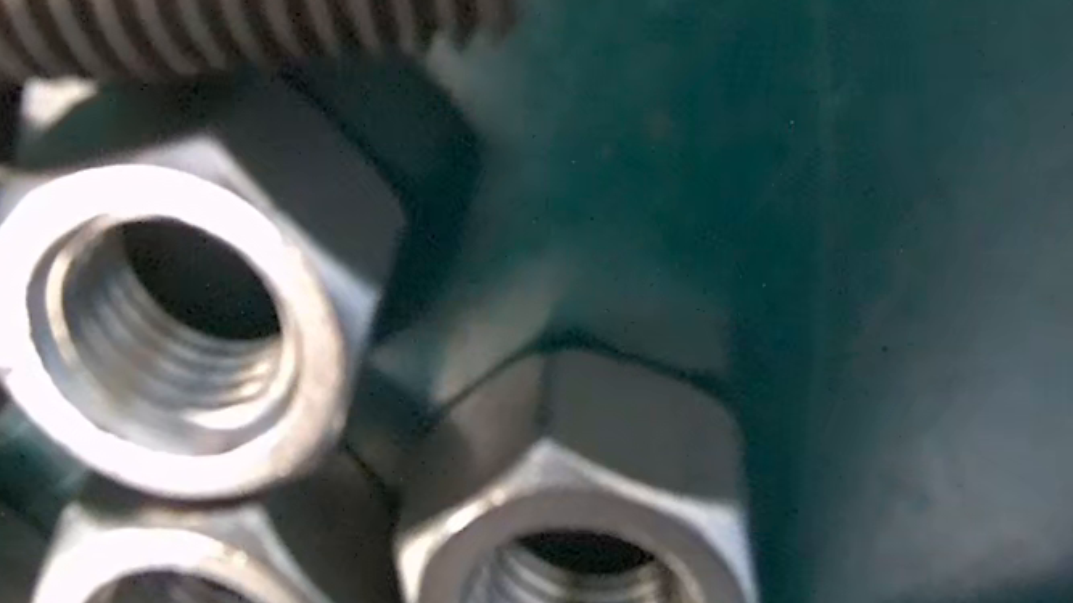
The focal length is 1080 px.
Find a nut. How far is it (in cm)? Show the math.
Position in the image: (584, 447)
Endpoints: (399, 573), (747, 534)
Size in pixels = sqrt((747 - 399)^2 + (573 - 534)^2) = 350 px
Real size: about 2.3 cm
Distance = focal length * real size / size in pixels = 1080 * 2.3 / 350 = 7.1 cm
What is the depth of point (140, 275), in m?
0.074
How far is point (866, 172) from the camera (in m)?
0.068
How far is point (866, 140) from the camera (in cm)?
6.7
